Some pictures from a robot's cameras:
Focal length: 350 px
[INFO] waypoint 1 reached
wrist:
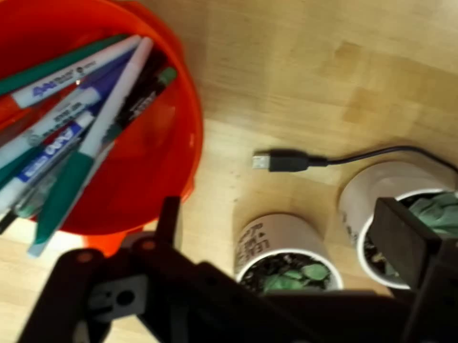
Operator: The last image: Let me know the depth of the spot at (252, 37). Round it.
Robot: 24 cm, roughly.
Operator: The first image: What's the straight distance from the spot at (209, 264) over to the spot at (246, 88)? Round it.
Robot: 18 cm
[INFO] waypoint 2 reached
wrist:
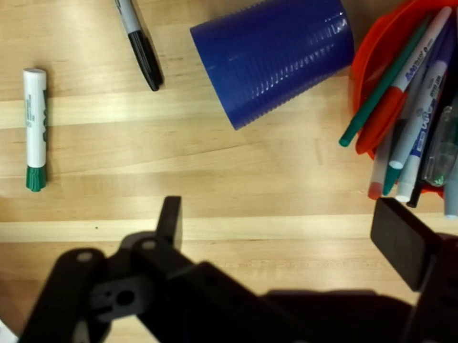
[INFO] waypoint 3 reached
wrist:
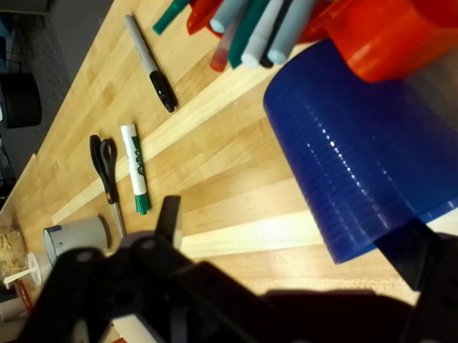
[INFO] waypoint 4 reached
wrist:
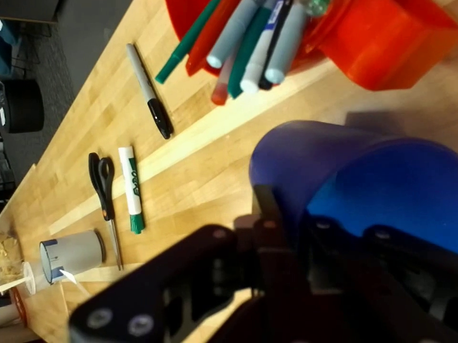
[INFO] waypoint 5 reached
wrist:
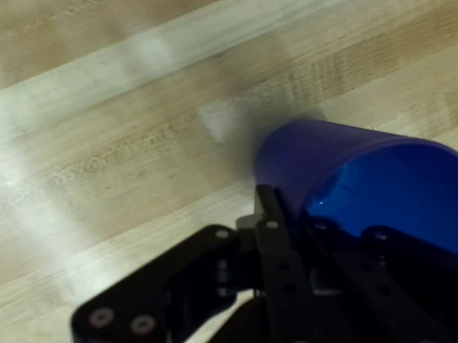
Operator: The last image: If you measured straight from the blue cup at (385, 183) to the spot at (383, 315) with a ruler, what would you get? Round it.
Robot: About 14 cm.
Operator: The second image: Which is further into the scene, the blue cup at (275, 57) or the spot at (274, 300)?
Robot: The blue cup at (275, 57), it's more distant.
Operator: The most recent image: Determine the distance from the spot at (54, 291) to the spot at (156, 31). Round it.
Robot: I'd say 17 cm.
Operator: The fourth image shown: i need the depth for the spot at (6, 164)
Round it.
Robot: That's 526 cm.
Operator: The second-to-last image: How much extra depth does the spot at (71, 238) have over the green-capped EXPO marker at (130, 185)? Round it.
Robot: Roughly 14 cm farther from the camera.
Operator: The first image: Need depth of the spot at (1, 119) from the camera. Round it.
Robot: Its depth is about 19 cm.
